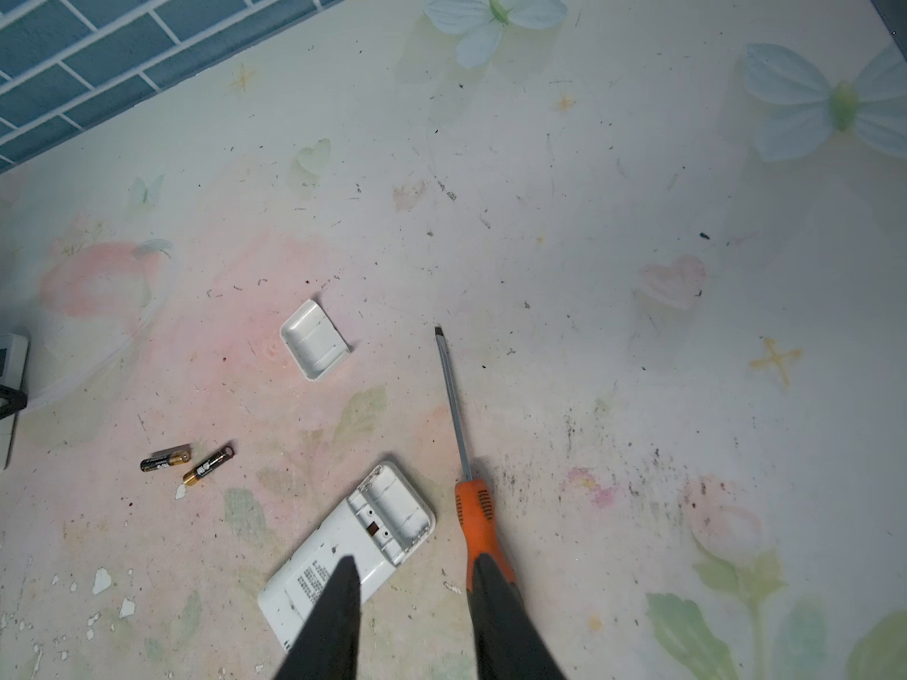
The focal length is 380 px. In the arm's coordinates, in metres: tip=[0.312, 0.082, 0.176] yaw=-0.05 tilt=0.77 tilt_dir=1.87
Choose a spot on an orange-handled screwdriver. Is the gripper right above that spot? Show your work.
Orange-handled screwdriver: pixel (475, 518)
Where the gripper would land: (482, 507)
Error right in the image ≈ -0.004 m
Error up in the image ≈ -0.005 m
Image right, in the arm's axes = (cos(yaw), sin(yaw)) = (cos(-0.05), sin(-0.05)) = (0.999, -0.050)
Image up, in the arm's axes = (-sin(yaw), cos(yaw)) = (0.050, 0.999)
Move = error right × image right + error up × image up = -0.004 × (0.999, -0.050) + (-0.005) × (0.050, 0.999) = (-0.004, -0.005) m
Target = tip + move = (0.312, 0.082) + (-0.004, -0.005) = (0.308, 0.077) m
Distance to move = √((-0.004)² + (-0.005)²) = 0.006 m
Lined up (within 0.02 m)? 0.006 < 0.02, so yes
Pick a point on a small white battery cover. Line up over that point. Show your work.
Small white battery cover: pixel (314, 339)
Where the gripper would land: (482, 507)
Error right in the image ≈ -0.128 m
Error up in the image ≈ 0.113 m
Image right, in the arm's axes = (cos(yaw), sin(yaw)) = (cos(-0.05), sin(-0.05)) = (0.999, -0.050)
Image up, in the arm's axes = (-sin(yaw), cos(yaw)) = (0.050, 0.999)
Move = error right × image right + error up × image up = -0.128 × (0.999, -0.050) + 0.113 × (0.050, 0.999) = (-0.122, 0.119) m
Target = tip + move = (0.312, 0.082) + (-0.122, 0.119) = (0.190, 0.201) m
Distance to move = √((-0.122)² + 0.119²) = 0.170 m
Lined up before the move (within 0.02 m)? 0.170 ≥ 0.02, so no
